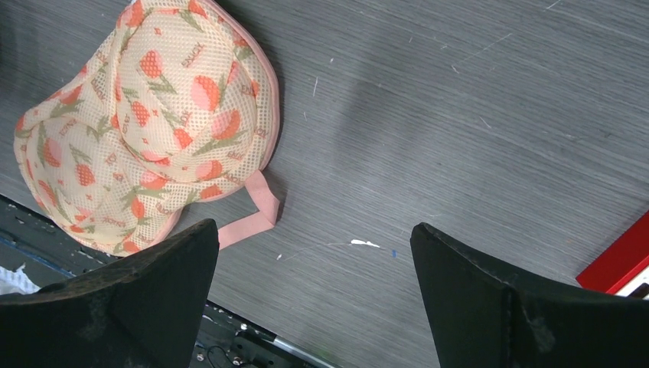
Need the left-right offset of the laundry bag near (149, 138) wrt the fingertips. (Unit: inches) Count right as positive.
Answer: -5.6
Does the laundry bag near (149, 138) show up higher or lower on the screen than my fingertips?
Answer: Higher
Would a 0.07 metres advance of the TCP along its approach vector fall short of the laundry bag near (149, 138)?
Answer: Yes
